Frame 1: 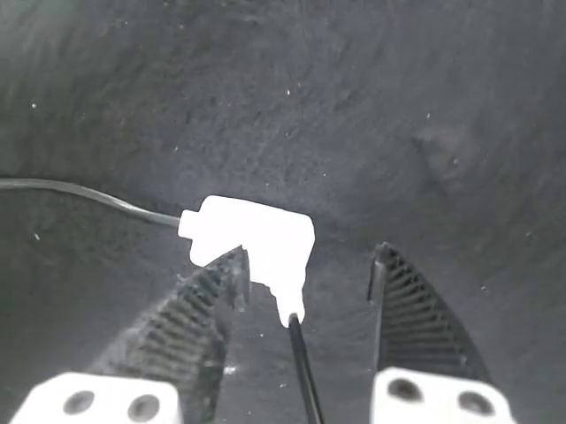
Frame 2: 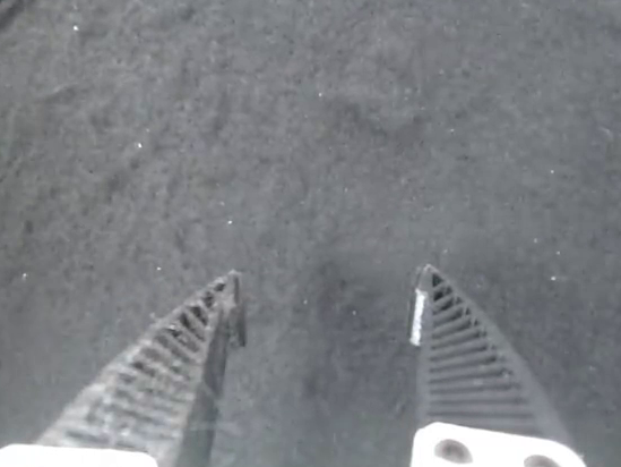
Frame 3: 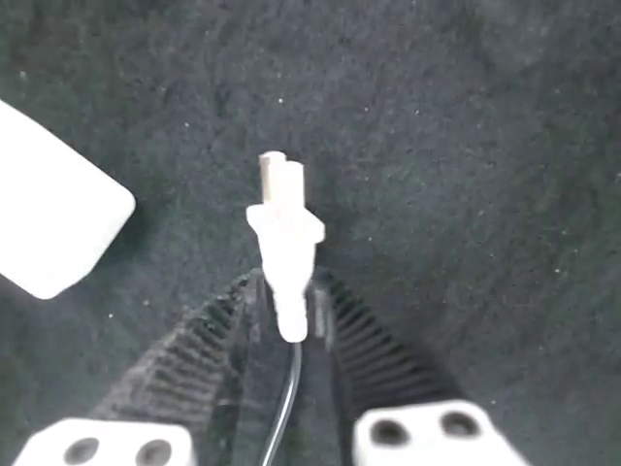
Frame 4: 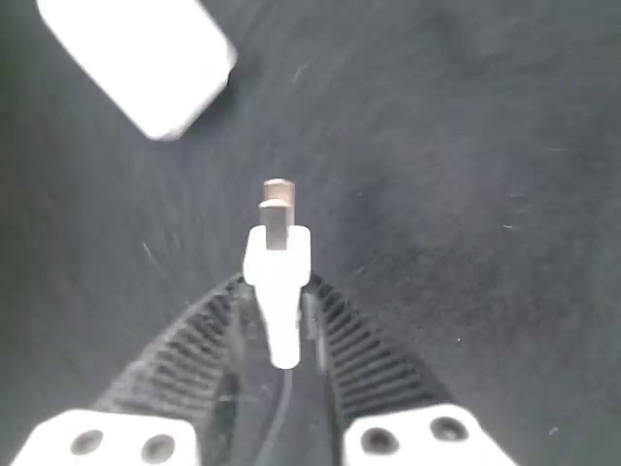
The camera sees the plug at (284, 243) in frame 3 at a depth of 11.3 centimetres.
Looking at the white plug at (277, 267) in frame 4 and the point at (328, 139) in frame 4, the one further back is the point at (328, 139) in frame 4.
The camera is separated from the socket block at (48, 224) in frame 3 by 10.0 centimetres.
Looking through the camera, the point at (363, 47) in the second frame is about 16.3 centimetres away.
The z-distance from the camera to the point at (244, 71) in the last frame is 15.3 centimetres.
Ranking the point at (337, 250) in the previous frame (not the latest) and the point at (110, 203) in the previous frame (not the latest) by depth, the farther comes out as the point at (337, 250) in the previous frame (not the latest).
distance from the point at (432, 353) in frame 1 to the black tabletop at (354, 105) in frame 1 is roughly 10.8 centimetres
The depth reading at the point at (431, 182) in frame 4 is 16.6 centimetres.
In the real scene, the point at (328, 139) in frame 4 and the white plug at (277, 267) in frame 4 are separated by 6.4 centimetres, point to point.
